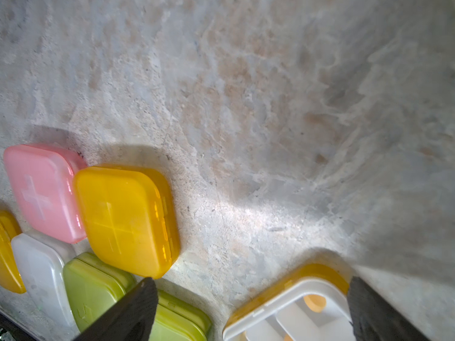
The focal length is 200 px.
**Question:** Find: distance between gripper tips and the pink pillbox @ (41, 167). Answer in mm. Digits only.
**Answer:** 173

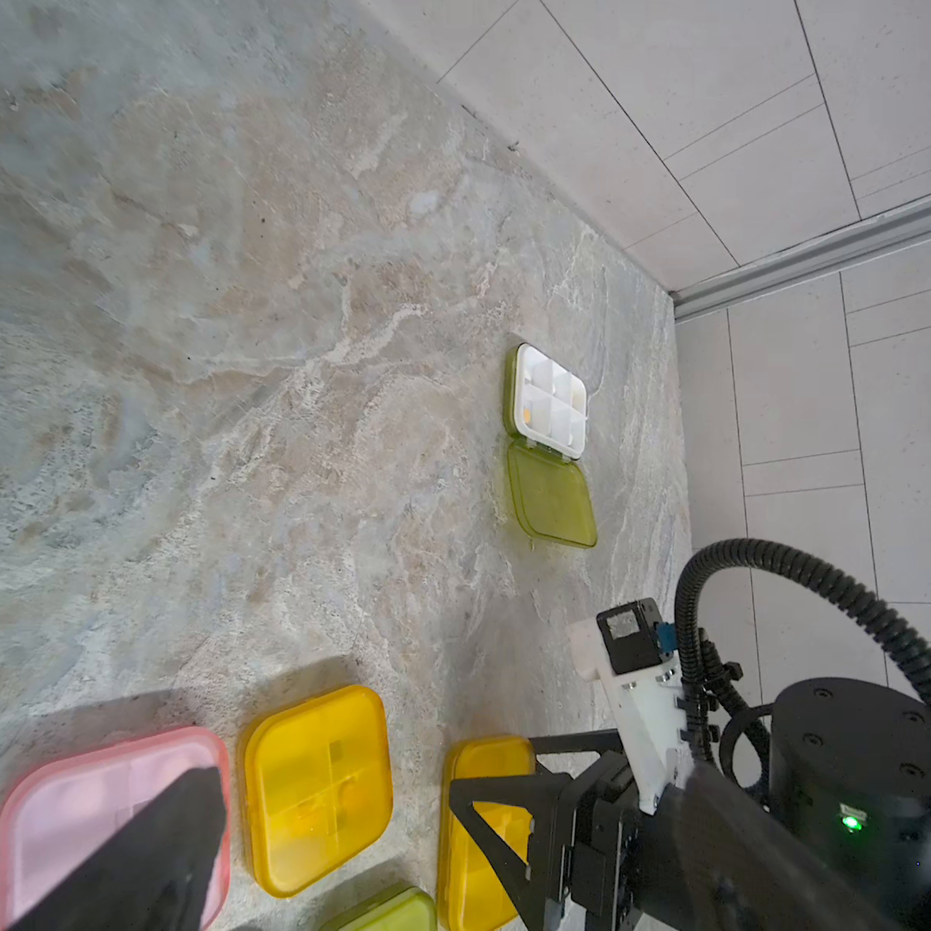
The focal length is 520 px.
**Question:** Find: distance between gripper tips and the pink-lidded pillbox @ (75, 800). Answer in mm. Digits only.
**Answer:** 158

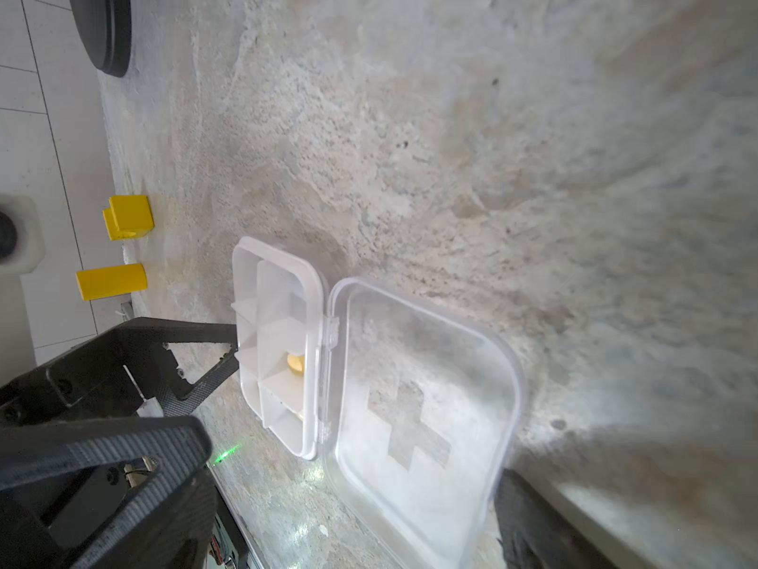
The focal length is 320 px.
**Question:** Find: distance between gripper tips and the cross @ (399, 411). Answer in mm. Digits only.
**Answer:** 36

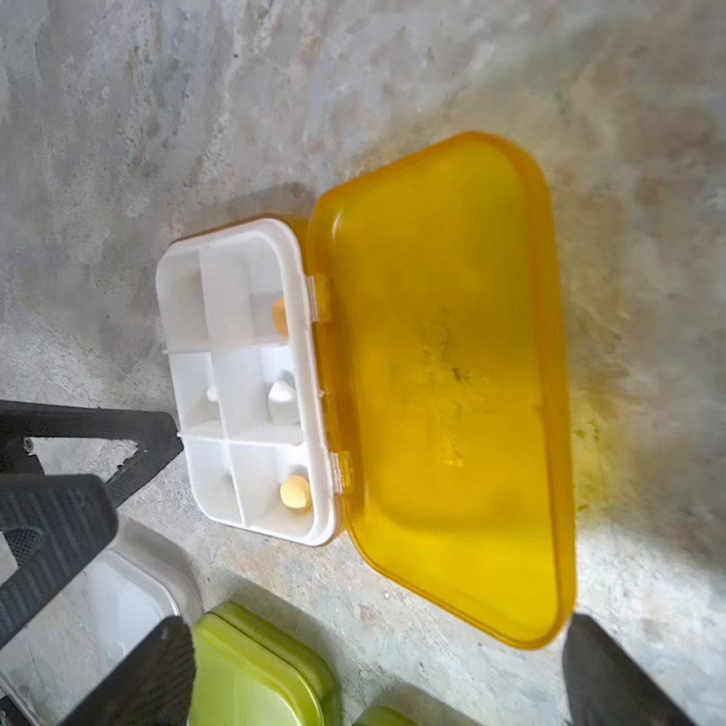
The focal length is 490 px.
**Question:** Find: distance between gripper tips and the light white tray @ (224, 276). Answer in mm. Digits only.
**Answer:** 118

